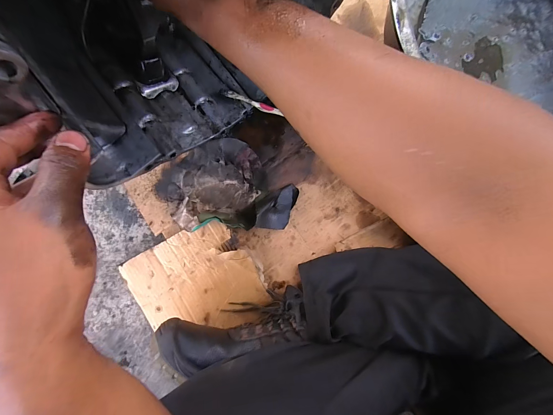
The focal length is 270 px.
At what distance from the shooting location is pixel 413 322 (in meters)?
0.328

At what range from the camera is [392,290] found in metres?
0.354

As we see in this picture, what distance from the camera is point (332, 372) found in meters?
0.305

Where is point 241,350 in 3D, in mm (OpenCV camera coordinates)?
(-47, 195, 364)

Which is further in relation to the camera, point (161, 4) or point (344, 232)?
point (344, 232)

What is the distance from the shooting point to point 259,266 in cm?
44.2

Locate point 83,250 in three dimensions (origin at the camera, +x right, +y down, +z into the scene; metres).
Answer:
(-0.104, 0.023, 0.143)

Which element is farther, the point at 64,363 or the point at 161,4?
the point at 161,4

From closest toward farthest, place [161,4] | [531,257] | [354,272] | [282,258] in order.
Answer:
[531,257] < [161,4] < [354,272] < [282,258]

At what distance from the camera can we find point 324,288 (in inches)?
15.62

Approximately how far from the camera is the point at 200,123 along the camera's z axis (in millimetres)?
438

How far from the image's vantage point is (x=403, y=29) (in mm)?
313

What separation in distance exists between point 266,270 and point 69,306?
0.338 metres

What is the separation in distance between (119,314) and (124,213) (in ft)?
0.563

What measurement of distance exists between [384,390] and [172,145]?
16.83 inches

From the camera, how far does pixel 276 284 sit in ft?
1.486

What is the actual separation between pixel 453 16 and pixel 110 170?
0.624 metres

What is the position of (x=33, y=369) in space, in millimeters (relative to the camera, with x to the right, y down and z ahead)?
(-109, 72, 119)

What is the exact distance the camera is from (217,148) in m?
0.465

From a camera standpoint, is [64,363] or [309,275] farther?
[309,275]

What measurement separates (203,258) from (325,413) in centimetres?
26.9

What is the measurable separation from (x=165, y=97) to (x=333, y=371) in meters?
0.455

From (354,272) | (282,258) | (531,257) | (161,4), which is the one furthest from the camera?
(282,258)
